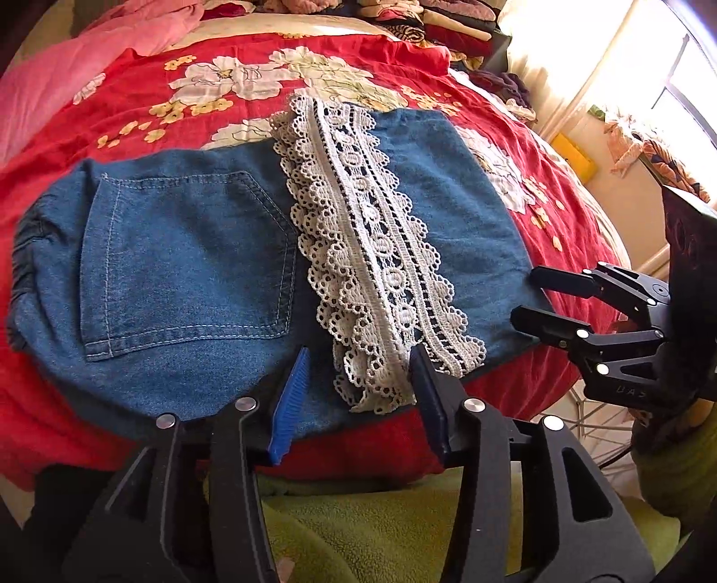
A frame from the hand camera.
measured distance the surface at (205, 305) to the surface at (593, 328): 33.1cm
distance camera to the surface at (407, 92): 33.5cm
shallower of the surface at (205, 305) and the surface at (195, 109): The surface at (205, 305)
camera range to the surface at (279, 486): 11.4cm
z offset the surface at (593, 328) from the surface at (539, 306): 3.5cm
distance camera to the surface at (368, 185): 15.5cm
